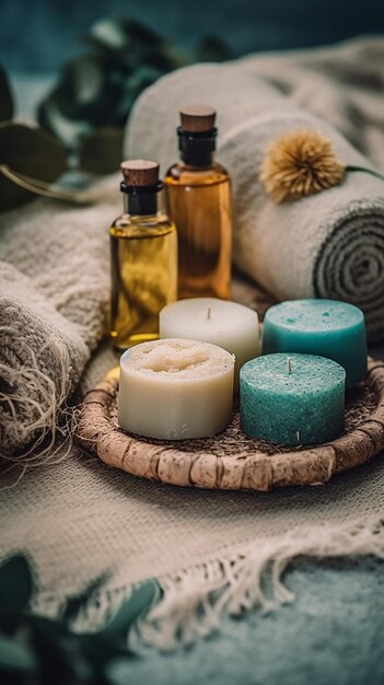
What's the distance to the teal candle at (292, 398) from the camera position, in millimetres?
approximately 721 millimetres
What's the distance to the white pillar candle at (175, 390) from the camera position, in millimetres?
approximately 723 millimetres
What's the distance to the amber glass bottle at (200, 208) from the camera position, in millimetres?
approximately 874 millimetres
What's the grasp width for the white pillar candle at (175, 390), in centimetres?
approximately 5.5 centimetres
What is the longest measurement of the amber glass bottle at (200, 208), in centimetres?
approximately 11.0 centimetres
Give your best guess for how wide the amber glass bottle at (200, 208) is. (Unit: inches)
approximately 1.5 inches
